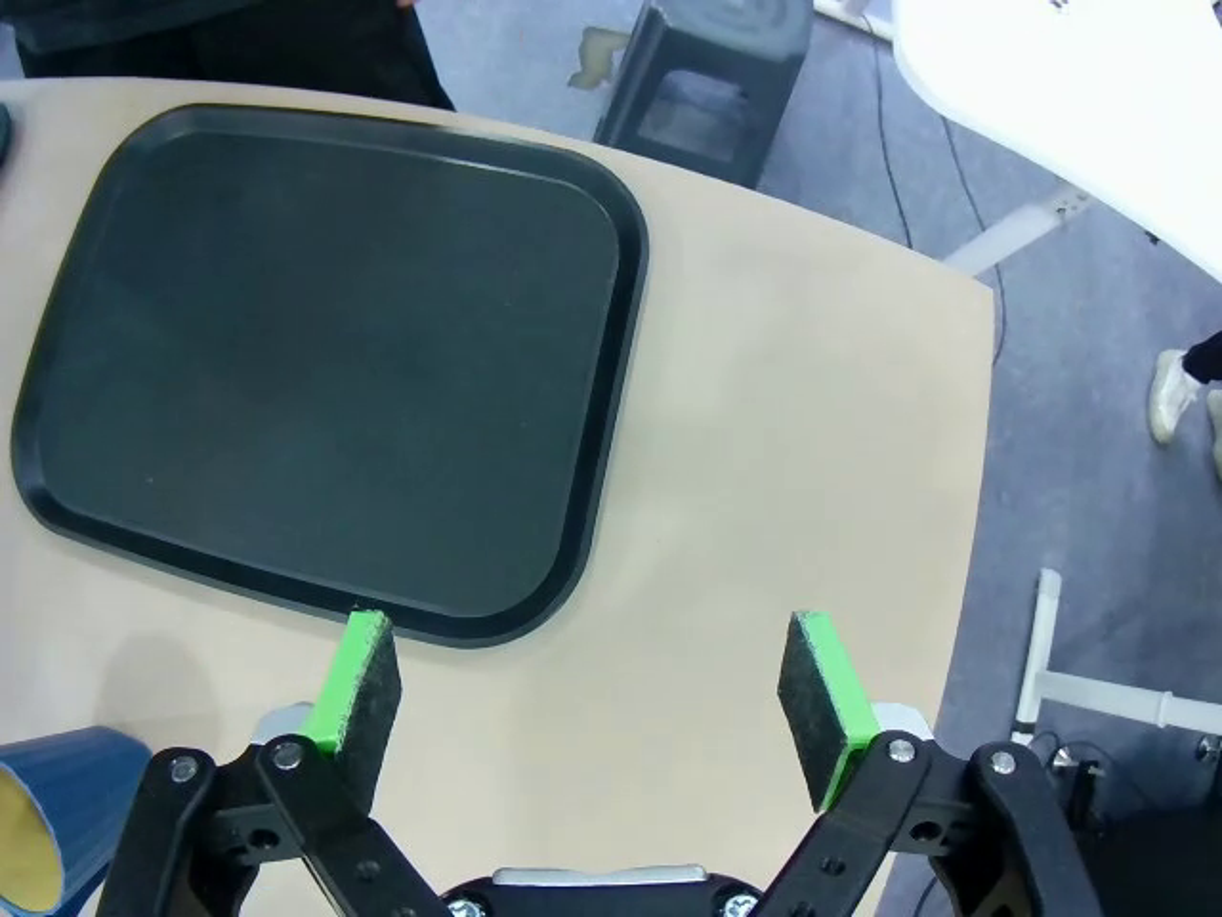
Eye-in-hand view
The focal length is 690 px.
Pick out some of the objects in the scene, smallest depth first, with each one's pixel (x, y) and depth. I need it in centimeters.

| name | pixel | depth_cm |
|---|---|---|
| black tray | [321, 362] | 33.4 |
| white table | [802, 421] | 37.3 |
| gray plastic stool | [760, 46] | 91.7 |
| white shoe | [1173, 390] | 136.1 |

